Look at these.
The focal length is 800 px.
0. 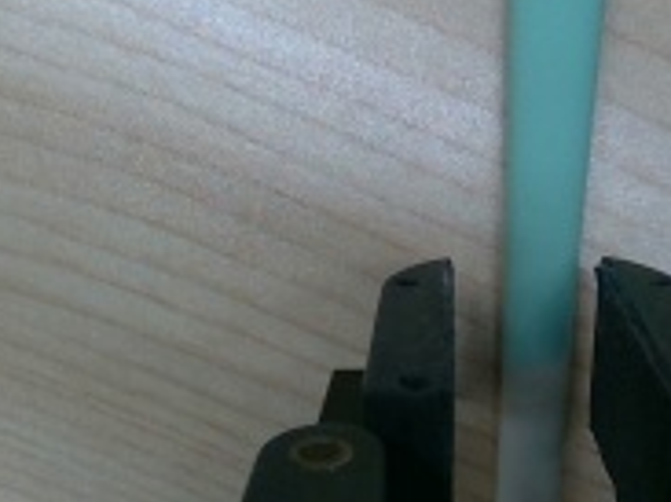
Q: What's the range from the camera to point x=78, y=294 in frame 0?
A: 4.7 in
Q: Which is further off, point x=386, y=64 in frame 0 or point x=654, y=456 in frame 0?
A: Point x=386, y=64 in frame 0
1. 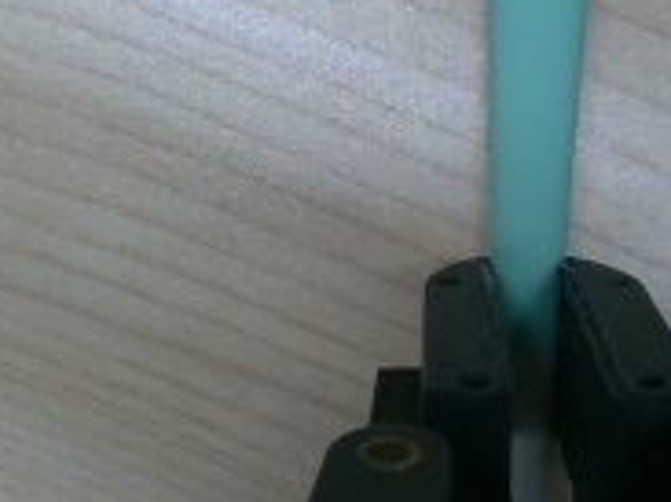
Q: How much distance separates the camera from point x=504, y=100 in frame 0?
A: 4.4 in
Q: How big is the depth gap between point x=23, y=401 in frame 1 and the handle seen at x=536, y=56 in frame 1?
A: 1.4 in
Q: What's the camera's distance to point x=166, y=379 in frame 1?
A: 4.6 in
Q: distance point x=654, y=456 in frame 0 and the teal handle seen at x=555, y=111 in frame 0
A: 1.7 in
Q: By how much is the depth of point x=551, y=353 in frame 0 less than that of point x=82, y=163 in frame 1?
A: 1.0 in
